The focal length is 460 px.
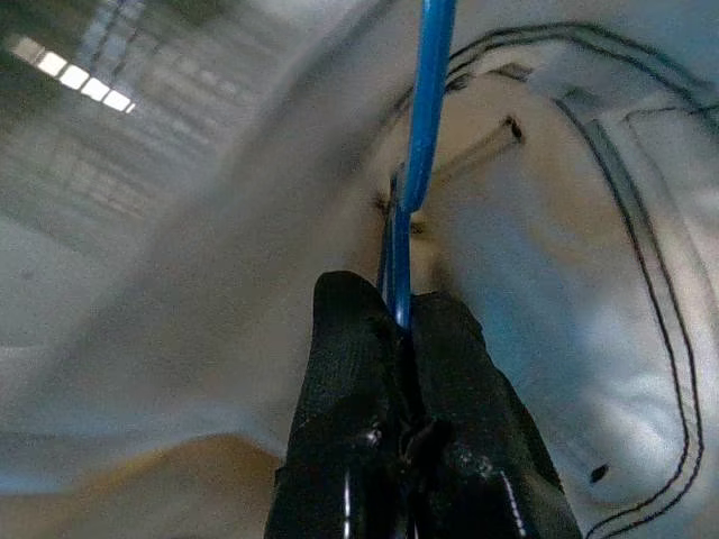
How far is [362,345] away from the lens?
6.8 centimetres

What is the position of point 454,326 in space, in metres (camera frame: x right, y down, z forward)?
(0.015, 0.010, 0.075)

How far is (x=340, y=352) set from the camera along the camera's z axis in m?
0.068

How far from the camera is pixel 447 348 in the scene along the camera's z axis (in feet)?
0.228

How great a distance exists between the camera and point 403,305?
0.080 meters

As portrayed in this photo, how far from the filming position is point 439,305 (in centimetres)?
8.1

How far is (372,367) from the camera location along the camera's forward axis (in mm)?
64

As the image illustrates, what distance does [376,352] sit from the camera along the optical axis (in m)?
0.066

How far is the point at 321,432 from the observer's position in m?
0.059

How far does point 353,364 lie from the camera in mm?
65

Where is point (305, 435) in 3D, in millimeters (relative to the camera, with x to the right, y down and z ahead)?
(-7, 22, 60)
